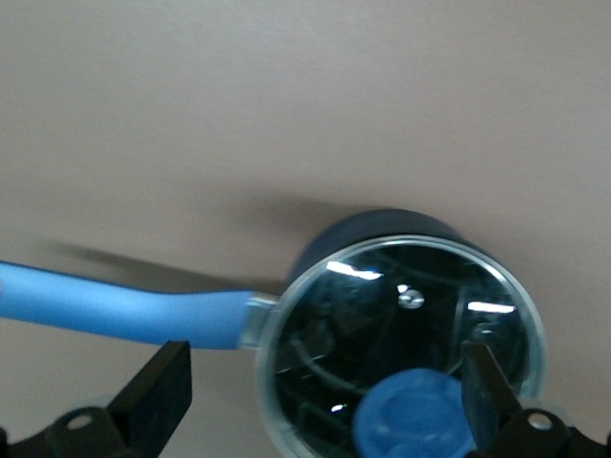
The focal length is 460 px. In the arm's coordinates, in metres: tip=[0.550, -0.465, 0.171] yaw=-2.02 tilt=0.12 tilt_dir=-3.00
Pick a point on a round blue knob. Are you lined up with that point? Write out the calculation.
Round blue knob: at (411, 419)
Where the gripper would land: (327, 256)
Gap right in the picture ~ 0.038 m
Gap up in the picture ~ -0.063 m
Picture right, in the arm's axes = (cos(yaw), sin(yaw)) = (cos(-2.02), sin(-2.02)) = (-0.434, -0.901)
Picture up, in the arm's axes = (-sin(yaw), cos(yaw)) = (0.901, -0.434)
Move = gap right * picture right + gap up * picture up = 0.038 * (-0.434, -0.901) + (-0.063) * (0.901, -0.434) = (-0.073, -0.007) m
Goal = tip + move = (0.550, -0.465) + (-0.073, -0.007) = (0.477, -0.472) m
Length of the move = sqrt((-0.073)**2 + (-0.007)**2) = 0.073 m
Lined up (within 0.02 m)? 0.073 >= 0.02, so no
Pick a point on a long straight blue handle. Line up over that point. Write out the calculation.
Long straight blue handle: at (105, 303)
Where the gripper would land: (327, 256)
Gap right in the picture ~ -0.124 m
Gap up in the picture ~ -0.022 m
Picture right, in the arm's axes = (cos(yaw), sin(yaw)) = (cos(-2.02), sin(-2.02)) = (-0.434, -0.901)
Picture up, in the arm's axes = (-sin(yaw), cos(yaw)) = (0.901, -0.434)
Move = gap right * picture right + gap up * picture up = -0.124 * (-0.434, -0.901) + (-0.022) * (0.901, -0.434) = (0.034, 0.121) m
Goal = tip + move = (0.550, -0.465) + (0.034, 0.121) = (0.584, -0.344) m
Length of the move = sqrt(0.034**2 + 0.121**2) = 0.126 m
Lined up before moving (within 0.02 m)? 0.126 >= 0.02, so no
